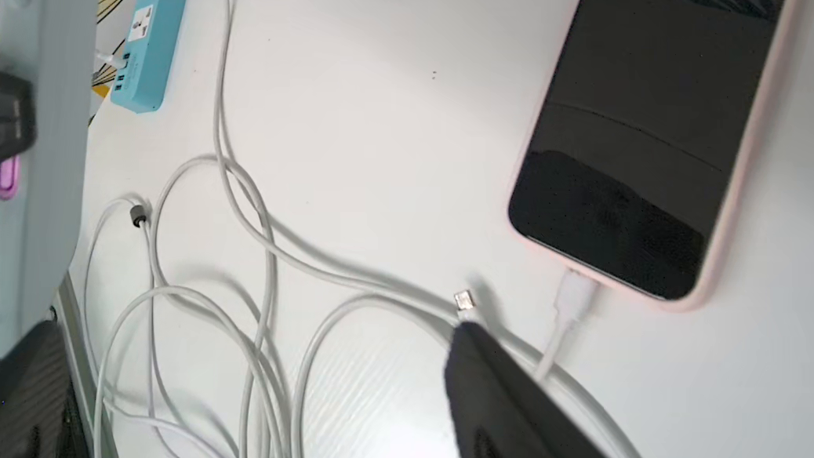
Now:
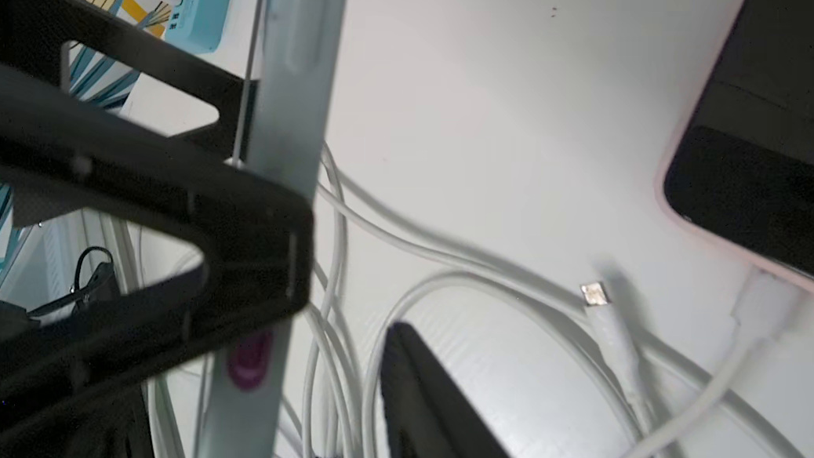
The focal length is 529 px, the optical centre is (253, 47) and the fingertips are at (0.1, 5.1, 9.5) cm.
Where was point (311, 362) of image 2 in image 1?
[246, 389]
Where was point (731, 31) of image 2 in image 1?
[552, 80]
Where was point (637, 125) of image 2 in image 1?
[492, 161]
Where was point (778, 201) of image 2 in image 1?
[579, 210]
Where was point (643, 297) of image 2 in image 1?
[499, 301]
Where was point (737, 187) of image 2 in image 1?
[553, 201]
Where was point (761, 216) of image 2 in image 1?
[569, 224]
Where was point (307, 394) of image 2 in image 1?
[242, 421]
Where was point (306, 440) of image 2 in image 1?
out of view
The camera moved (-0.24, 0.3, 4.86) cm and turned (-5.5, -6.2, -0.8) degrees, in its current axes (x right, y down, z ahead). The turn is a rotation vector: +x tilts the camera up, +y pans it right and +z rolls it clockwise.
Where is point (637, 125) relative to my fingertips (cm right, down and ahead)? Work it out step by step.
Match in image 1: (492, 161)
Lens distortion: small
Corrected for the turn = (492, 161) rotated by (5.5, 6.2, 0.8) degrees = (559, 118)
Disparity in x = 559 − 637 = -78 px
Pixels from centre = 559 − 253 = 306 px
Depth = (focal length × move right − pixels from centre × move ahead) ÷ disparity = (529 × (-0.24) − 306 × 4.86) ÷ (-78) = (-126.96 − 1487.16) ÷ (-78) = -1614.12 ÷ (-78) = 20.7 cm
Right of the camera ≈ 15.0 cm
Down from the camera ≈ 2.9 cm
From the fingertips = (right, down, depth) − fingertips = (15.0, 2.9, 20.7) − (0.1, 5.1, 9.5) = (14.9, -2.2, 11.2) cm
If I closed now, would that point be between the fingertips? no
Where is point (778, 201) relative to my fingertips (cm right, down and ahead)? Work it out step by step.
Match in image 1: (579, 210)
Lens distortion: small
Corrected for the turn = (579, 210) rotated by (5.5, 6.2, 0.8) degrees = (652, 171)
Disparity in x = 652 − 778 = -126 px
Pixels from centre = 652 − 253 = 399 px
Depth = (focal length × move right − pixels from centre × move ahead) ÷ disparity = (529 × (-0.24) − 399 × 4.86) ÷ (-126) = (-126.96 − 1939.14) ÷ (-126) = -2066.1 ÷ (-126) = 16.4 cm
Right of the camera ≈ 16.3 cm
Down from the camera ≈ 4.5 cm
From the fingertips = (right, down, depth) − fingertips = (16.3, 4.5, 16.4) − (0.1, 5.1, 9.5) = (16.2, -0.6, 6.9) cm
If I closed now, would that point be between the fingertips? no
